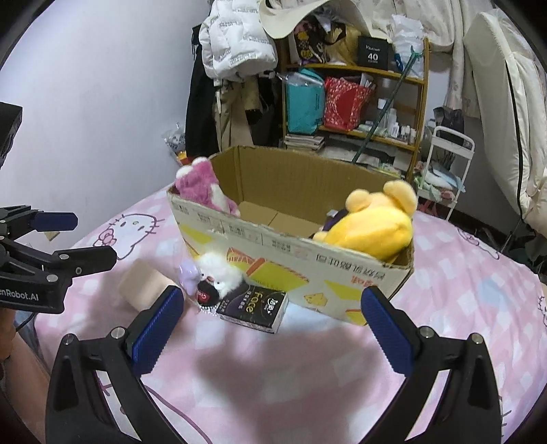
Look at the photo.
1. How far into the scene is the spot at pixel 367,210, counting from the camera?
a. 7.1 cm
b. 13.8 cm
b.
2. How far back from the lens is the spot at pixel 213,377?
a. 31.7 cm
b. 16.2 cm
b.
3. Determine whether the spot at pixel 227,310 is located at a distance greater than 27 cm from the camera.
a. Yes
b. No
b.
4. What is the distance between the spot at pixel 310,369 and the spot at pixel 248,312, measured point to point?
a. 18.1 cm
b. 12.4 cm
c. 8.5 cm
c.
